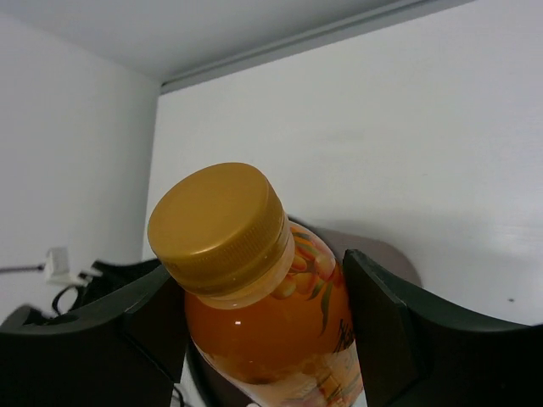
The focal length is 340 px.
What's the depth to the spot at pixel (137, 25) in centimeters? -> ~67cm.
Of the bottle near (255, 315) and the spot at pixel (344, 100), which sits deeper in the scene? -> The spot at pixel (344, 100).
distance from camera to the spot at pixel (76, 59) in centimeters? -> ~81cm.
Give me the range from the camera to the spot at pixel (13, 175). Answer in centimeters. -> ~72cm.
